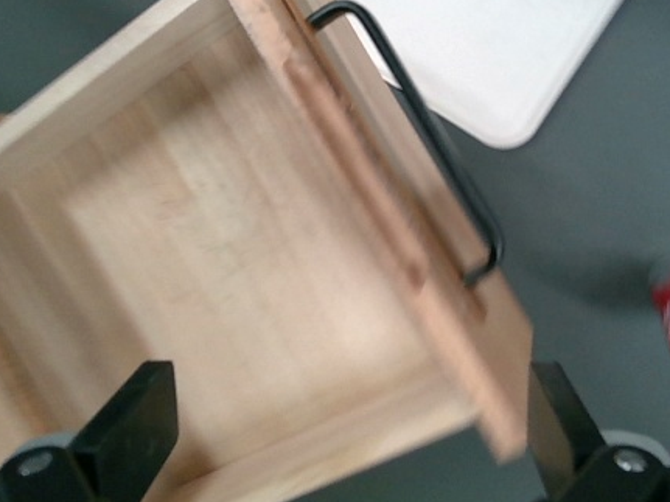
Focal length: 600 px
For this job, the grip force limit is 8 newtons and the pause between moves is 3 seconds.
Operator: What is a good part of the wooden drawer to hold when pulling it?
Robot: Its black bar handle.
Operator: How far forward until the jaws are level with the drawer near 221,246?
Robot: about 0.23 m
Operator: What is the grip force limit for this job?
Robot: The grip force limit is 8 newtons.
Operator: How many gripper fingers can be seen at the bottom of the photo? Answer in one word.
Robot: Two
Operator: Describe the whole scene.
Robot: An empty, light wooden drawer with a black handle takes up much of the view, above a dark grey surface. A white flat item with a rounded corner is at the top, and part of a red object shows at the right edge. Black gripper fingers are visible at the bottom left and bottom right.
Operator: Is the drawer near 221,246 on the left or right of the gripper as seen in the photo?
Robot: left
